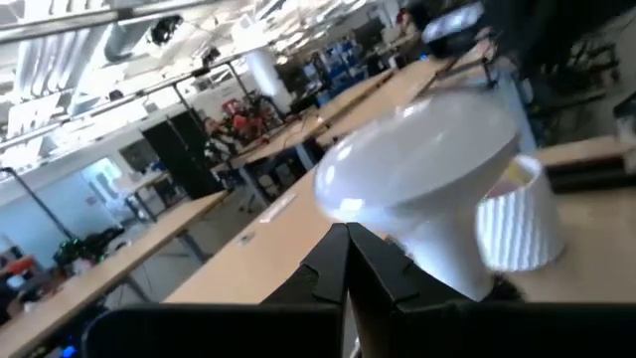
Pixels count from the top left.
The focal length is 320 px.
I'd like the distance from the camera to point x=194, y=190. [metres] 3.61 metres
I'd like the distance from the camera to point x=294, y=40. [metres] 5.30 metres
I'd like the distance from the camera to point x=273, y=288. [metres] 0.76 metres
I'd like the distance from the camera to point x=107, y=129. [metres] 4.47 metres
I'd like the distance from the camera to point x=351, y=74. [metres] 4.79 metres
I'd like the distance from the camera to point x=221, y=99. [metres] 4.93 metres
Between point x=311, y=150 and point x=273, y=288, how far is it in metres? 2.02 metres
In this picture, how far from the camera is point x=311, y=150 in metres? 2.71 metres
